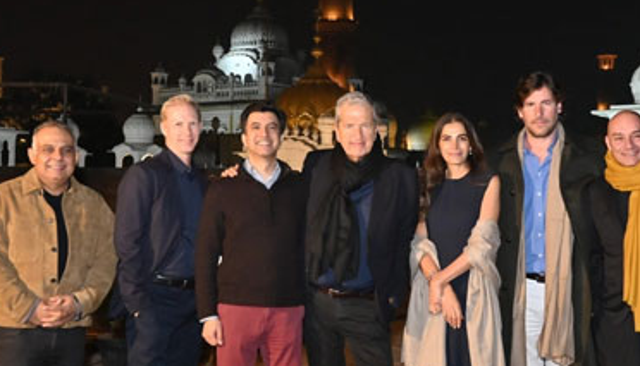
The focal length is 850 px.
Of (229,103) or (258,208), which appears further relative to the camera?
(229,103)

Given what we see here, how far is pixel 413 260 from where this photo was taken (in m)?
4.58

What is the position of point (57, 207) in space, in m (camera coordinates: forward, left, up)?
(4.50, 1.35, -0.13)

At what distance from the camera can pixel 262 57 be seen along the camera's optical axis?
251 ft

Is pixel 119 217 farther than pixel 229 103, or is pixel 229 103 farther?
pixel 229 103

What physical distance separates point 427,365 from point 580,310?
2.87ft

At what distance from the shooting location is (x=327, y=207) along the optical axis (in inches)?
177

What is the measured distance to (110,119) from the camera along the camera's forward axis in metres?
75.9

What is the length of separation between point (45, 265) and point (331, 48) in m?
58.5

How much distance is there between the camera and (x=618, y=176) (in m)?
4.39

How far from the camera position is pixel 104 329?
1048cm

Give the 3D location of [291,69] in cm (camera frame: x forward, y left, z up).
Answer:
(7698, 245, 1006)

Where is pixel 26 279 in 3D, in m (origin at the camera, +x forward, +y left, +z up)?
(4.38, 1.47, -0.49)

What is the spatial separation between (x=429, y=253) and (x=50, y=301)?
75.9 inches

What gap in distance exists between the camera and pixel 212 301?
442 centimetres

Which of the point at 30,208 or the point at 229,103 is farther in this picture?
the point at 229,103

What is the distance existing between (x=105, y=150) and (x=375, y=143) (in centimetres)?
6940

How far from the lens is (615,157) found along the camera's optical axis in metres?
4.48

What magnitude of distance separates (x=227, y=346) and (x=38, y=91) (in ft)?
253

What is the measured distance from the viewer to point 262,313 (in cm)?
448

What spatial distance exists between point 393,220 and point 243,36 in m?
75.5
